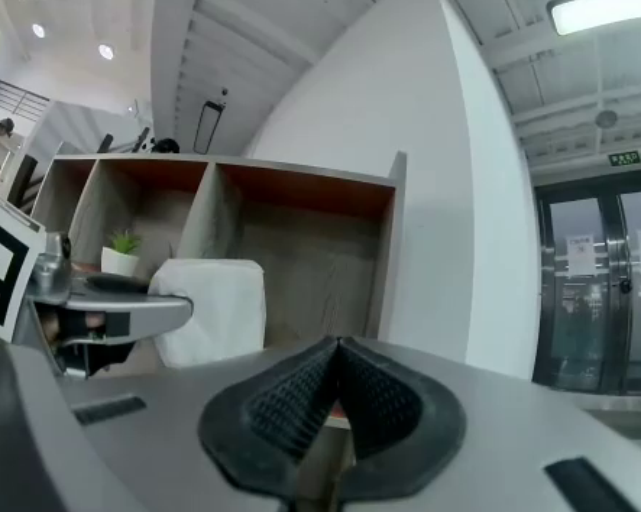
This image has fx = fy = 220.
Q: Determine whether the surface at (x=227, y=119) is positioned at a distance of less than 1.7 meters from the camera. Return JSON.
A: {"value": false}
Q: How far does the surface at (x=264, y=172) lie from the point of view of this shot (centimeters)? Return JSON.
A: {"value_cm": 27.4}
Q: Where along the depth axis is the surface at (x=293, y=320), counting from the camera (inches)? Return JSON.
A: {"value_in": 14.1}
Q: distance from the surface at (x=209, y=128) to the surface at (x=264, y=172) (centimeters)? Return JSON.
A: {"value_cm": 250.0}
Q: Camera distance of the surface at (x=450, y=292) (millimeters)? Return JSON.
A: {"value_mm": 290}
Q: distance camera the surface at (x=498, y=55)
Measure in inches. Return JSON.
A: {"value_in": 30.8}
